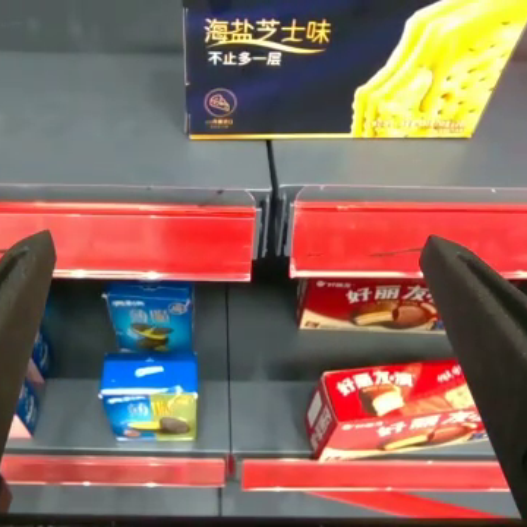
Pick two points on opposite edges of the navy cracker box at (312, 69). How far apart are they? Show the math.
Actual size ~ 15.7 cm
Opposite edges: (186, 69), (502, 69)
Size in pixels = 502 - 186 = 316 px
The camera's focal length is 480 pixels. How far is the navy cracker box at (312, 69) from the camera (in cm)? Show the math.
Depth = focal length * actual size / size in pixels = 480 * 15.7 / 316 = 23.8 cm
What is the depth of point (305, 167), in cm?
25.5
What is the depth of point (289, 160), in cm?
26.0
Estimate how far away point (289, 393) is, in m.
0.605
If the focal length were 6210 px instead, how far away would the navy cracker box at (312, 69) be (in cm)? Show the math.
Depth = focal length * actual size / size in pixels = 6210 * 15.7 / 316 = 308.5 cm
